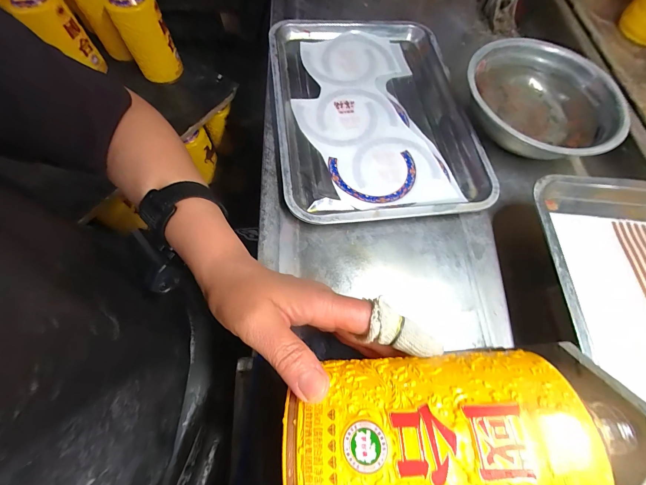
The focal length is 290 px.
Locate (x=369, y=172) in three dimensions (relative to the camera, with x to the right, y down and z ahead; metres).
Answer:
(0.060, -0.091, 0.372)

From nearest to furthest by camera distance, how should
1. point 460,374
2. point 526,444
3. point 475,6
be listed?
point 526,444, point 460,374, point 475,6

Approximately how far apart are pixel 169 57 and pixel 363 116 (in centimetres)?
50.3

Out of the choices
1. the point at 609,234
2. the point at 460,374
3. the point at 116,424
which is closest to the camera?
the point at 460,374

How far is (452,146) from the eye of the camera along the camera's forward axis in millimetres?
406

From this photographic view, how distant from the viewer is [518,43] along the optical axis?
17.63 inches

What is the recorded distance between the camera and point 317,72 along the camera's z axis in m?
0.434

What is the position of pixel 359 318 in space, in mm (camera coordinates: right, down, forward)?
(23, 49, 187)

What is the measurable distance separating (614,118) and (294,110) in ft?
1.447

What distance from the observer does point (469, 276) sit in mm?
335

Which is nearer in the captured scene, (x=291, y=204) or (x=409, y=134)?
(x=291, y=204)

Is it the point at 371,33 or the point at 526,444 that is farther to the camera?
the point at 371,33

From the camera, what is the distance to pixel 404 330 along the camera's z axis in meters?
0.187

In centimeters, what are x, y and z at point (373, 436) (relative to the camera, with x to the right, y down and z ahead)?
(2.6, 9.7, 14.4)

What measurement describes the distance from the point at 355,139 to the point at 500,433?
34.8 cm

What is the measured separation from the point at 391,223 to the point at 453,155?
0.491ft

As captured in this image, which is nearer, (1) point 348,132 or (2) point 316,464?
(2) point 316,464

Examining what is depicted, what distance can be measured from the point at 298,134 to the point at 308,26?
22.2 centimetres

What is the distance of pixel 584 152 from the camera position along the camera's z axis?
353mm

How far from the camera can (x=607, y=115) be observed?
1.333 ft

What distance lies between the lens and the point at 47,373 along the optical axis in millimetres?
127

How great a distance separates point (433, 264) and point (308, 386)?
0.225 meters

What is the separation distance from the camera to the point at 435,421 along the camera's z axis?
14.5 centimetres
